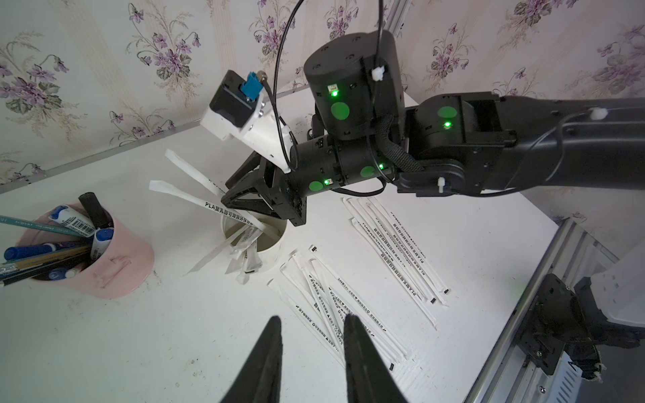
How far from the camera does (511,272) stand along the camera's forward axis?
49.6cm

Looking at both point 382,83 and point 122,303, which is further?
point 122,303

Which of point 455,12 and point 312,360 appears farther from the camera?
point 455,12

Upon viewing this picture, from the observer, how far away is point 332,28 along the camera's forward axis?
63.4 centimetres

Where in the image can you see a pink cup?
(115,258)

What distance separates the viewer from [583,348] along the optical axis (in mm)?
416

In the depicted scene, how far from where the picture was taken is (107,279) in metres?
0.29

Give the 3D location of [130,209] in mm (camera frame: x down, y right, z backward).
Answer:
(17, -337, -405)

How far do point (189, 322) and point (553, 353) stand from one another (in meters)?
0.63

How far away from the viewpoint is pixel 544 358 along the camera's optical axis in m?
0.41

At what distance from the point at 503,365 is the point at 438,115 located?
455mm

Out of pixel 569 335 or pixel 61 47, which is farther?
pixel 569 335

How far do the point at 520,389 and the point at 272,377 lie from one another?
0.54m

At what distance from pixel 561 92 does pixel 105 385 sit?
3.273 feet

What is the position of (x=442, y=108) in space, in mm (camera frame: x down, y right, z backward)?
(-76, 112, -203)

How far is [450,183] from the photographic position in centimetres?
18.8

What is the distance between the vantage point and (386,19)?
73.0 centimetres

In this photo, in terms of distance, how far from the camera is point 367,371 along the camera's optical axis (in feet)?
0.22
